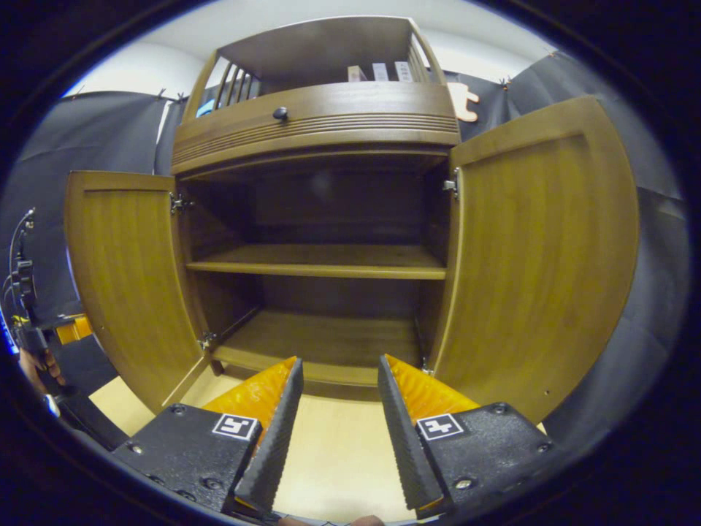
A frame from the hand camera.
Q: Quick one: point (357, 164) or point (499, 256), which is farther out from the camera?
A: Point (357, 164)
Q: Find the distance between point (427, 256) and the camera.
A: 475 millimetres
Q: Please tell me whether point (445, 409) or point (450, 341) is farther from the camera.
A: Point (450, 341)
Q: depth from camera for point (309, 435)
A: 384 millimetres
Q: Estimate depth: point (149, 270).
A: 330 millimetres
